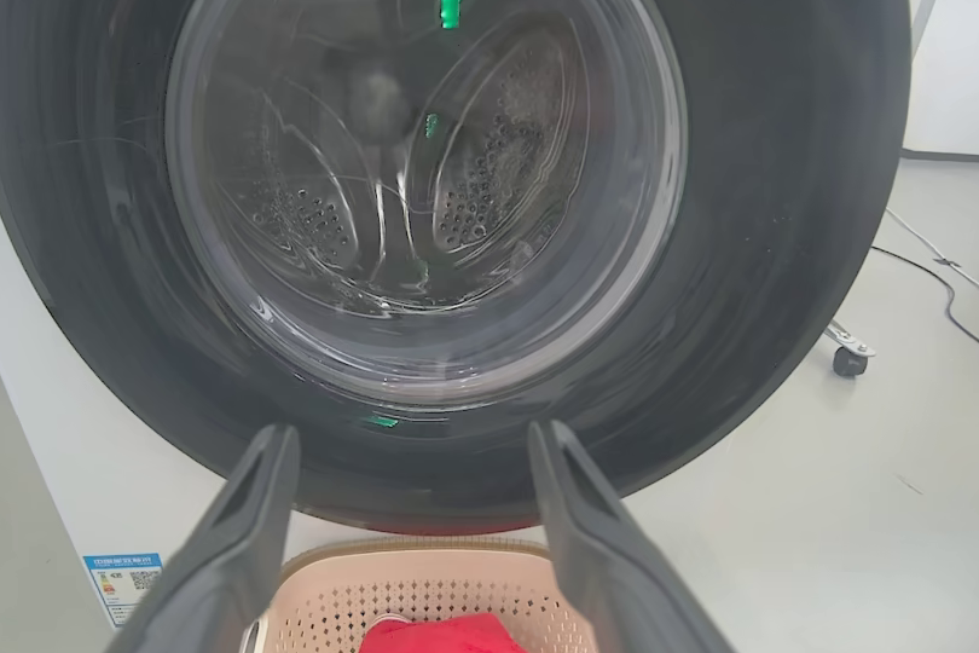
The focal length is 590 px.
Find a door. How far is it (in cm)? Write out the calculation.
Position in the image: (778, 152)
Opposite edges: (4, 223), (878, 223)
Span in pixels = 878 - 4 = 874 px
True span: about 42.7 cm
Depth = focal length * true span / span in pixels = 590 * 42.7 / 874 = 28.8 cm
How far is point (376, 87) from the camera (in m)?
0.35
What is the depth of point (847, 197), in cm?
27.9
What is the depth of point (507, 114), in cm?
36.2
